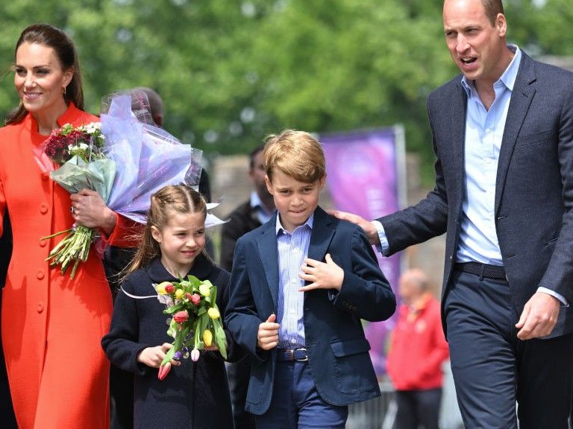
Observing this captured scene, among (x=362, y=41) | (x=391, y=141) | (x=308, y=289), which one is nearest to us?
(x=308, y=289)

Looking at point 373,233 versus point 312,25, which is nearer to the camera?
point 373,233

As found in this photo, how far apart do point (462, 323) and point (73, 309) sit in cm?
191

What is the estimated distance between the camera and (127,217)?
12072mm

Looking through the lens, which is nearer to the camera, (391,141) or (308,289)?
(308,289)

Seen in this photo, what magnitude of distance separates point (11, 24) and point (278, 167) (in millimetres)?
60081

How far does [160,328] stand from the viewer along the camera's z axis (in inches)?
459

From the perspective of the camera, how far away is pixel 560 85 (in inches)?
425

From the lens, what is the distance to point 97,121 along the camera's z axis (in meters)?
12.4

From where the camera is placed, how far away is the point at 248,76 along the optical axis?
74.4 metres

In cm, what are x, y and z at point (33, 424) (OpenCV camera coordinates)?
(-116, 96, 1191)

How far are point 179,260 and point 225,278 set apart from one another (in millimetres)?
306

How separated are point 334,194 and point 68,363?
27456 millimetres

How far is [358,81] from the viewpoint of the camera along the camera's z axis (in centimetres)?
6875

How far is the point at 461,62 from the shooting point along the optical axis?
10998 mm

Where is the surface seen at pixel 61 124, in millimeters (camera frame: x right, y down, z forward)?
(-1062, -425, 12331)

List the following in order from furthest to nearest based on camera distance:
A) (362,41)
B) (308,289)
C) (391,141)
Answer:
(362,41), (391,141), (308,289)

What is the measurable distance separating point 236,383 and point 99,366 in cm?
376

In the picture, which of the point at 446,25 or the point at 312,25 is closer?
the point at 446,25

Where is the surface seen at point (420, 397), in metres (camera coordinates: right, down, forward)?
(1.32, 1.80, 25.72)

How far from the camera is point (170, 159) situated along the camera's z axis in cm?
1227

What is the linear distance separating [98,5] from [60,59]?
2385 inches

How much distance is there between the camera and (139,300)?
11666mm
